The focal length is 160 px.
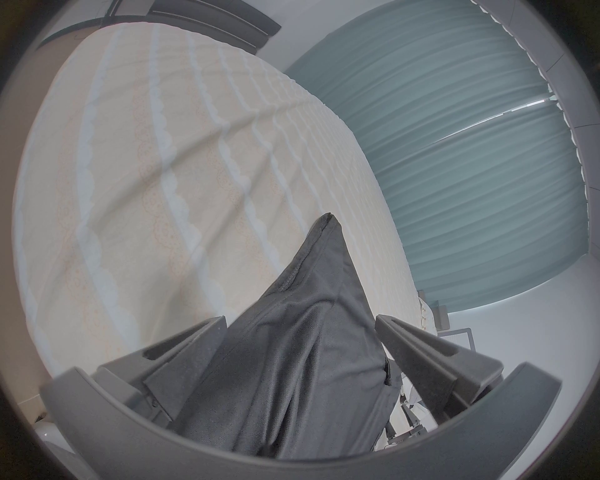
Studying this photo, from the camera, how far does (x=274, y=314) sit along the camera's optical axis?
14.3 cm

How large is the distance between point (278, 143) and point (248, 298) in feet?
0.81

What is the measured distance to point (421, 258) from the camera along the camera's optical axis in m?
1.33

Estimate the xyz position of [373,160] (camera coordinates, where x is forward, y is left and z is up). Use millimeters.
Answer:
(1323, -682, 729)

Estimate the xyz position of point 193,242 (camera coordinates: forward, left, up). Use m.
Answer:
(0.118, 0.086, -0.002)

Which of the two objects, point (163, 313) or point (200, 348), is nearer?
point (200, 348)

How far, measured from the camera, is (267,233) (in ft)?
0.59

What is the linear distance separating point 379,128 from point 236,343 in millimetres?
1717

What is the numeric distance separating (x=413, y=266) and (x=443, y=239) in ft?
1.26

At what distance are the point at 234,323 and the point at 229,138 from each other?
207mm

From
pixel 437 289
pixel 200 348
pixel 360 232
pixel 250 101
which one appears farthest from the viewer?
pixel 437 289

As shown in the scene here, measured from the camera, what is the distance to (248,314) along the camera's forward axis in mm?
133

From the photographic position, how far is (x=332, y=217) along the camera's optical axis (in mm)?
275

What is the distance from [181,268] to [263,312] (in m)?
0.08

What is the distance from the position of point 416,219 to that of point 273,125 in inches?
59.24

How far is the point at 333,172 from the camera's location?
0.41m

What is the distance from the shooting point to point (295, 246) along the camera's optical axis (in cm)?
21.2

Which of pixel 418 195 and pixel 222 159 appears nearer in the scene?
pixel 222 159

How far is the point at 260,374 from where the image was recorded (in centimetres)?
11.6

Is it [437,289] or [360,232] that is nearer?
[360,232]

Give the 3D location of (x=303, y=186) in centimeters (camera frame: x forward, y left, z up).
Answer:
(27.2, -0.8, 9.2)

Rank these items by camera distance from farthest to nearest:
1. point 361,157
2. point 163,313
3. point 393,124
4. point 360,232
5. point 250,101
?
point 393,124
point 361,157
point 360,232
point 250,101
point 163,313

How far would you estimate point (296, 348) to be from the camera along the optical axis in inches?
5.78
